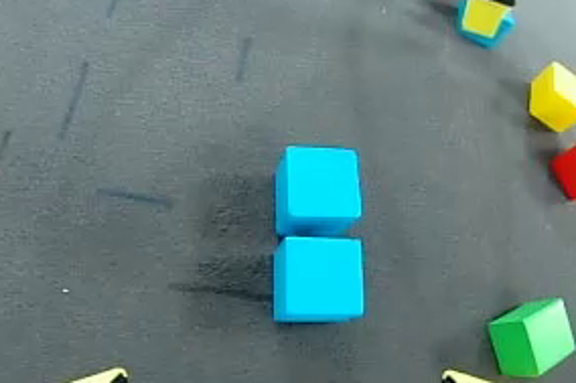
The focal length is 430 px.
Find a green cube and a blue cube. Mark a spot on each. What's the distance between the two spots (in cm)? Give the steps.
Green cube: pixel (532, 335), depth ~ 16.8 cm
Blue cube: pixel (315, 268), depth ~ 16.1 cm
Difference across the image ~ 10.9 cm
Depth difference = 16.8 - 16.1 = 0.7 cm
Total distance = sqrt(difference across the image**2 + depth difference**2) = sqrt(10.9**2 + 0.7**2) = 10.9 cm
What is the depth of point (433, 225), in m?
0.208
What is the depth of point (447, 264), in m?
0.203
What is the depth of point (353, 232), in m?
0.199
